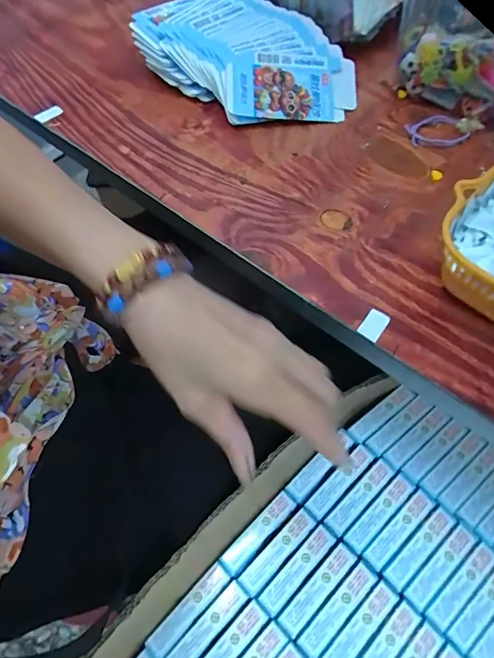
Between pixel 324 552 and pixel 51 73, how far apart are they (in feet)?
2.091

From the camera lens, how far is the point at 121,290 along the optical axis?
0.751ft

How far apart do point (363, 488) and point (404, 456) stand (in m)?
0.059

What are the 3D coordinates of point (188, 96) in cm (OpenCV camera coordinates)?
(-7.0, -27.6, 49.4)

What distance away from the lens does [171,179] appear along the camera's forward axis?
428mm

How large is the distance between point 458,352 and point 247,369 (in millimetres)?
194

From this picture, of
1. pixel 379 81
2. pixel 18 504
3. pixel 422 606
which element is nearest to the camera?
pixel 18 504

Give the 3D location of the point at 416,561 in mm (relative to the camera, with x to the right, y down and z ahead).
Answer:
(162, 223, 399)

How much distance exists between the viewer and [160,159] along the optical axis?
1.462 ft

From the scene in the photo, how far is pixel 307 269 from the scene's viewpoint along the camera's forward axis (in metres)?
0.368

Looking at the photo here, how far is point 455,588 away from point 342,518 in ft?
0.375

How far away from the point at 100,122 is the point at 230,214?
21.1 cm

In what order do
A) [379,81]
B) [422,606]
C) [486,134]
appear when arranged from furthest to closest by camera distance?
1. [379,81]
2. [486,134]
3. [422,606]

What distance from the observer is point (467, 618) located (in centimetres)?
37.3

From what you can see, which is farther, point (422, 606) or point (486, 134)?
point (486, 134)

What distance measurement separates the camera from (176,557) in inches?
13.98

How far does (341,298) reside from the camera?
349mm

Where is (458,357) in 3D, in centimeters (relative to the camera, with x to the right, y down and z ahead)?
(16.3, 2.2, 32.1)

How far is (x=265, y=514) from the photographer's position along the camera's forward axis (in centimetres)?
42.0

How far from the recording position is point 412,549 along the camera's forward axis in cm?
40.3

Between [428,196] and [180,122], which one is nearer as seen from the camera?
[428,196]

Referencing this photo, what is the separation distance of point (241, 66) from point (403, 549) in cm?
53.5

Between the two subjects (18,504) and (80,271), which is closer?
(80,271)
